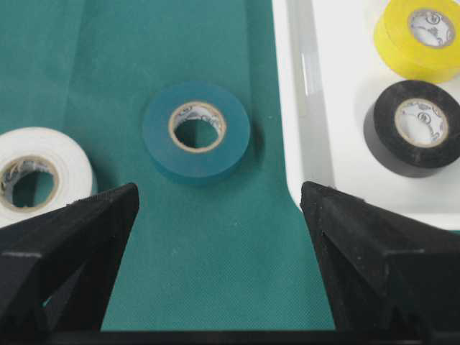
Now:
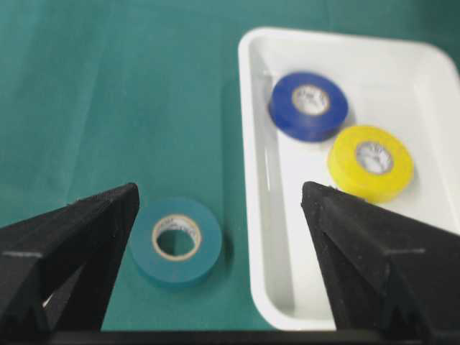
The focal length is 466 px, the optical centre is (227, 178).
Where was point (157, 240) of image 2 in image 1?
[175, 131]
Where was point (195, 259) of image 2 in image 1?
[220, 151]
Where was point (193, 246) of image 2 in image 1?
[217, 136]
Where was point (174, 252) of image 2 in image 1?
[195, 144]
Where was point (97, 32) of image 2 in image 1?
out of view
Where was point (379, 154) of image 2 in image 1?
[437, 25]
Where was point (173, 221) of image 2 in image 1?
[193, 110]
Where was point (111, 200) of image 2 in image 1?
on the gripper
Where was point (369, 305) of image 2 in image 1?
on the gripper
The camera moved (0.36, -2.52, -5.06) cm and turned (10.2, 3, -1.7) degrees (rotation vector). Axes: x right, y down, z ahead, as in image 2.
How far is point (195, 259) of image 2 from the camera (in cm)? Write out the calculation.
Match in image 1: (220, 151)
Lens distortion: small
Without the rotation = (220, 151) rotated by (-10.2, -3, 1.7) degrees = (195, 234)
Disparity in y = 234 - 259 = -25 px
Pixels from centre = 234 - 178 = 56 px
Depth = (focal length * move down - pixels from centre * move ahead) / disparity = (466 * (-2.52) - 56 * (-5.06)) / (-25) = (-1174.32 - (-283.36)) / (-25) = -890.96 / (-25) = 35.6 cm
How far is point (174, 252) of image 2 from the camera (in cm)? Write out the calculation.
Match in image 1: (195, 144)
Lens distortion: small
Without the rotation = (195, 144) rotated by (-10.2, -3, 1.7) degrees = (170, 226)
Disparity in y = 226 - 252 = -26 px
Pixels from centre = 226 - 178 = 48 px
Depth = (focal length * move down - pixels from centre * move ahead) / disparity = (466 * (-2.52) - 48 * (-5.06)) / (-26) = (-1174.32 - (-242.88)) / (-26) = -931.44 / (-26) = 35.8 cm
